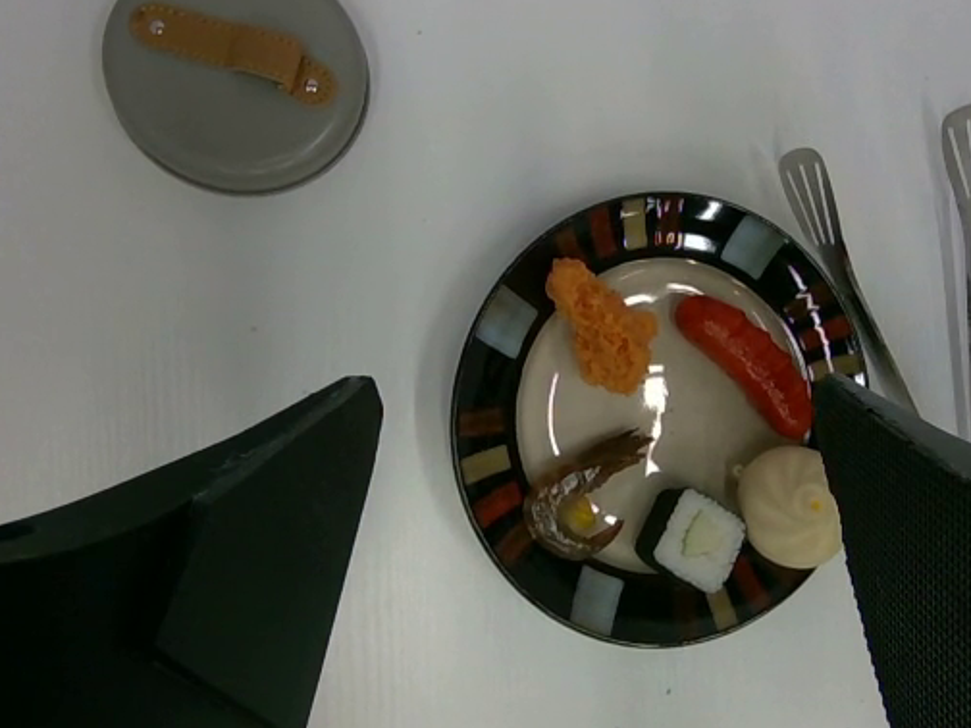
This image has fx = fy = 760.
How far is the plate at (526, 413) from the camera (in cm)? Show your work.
Actual span ≈ 21.9 cm
Edge pixels: (586, 633), (713, 198)
Apparent span = √((713 - 586)² + (633 - 198)²) = 453 px
Depth = focal length · actual span / apparent span = 760 · 21.9 / 453 = 36.7 cm
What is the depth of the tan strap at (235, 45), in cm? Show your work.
Actual span ≈ 2.0 cm
Edge pixels: (228, 67), (244, 24)
Apparent span = √((244 - 228)² + (67 - 24)²) = 46 px
Depth = focal length · actual span / apparent span = 760 · 2.0 / 46 = 33.0 cm
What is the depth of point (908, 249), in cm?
44.7
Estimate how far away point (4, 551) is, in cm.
6.4
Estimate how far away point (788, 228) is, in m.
0.42
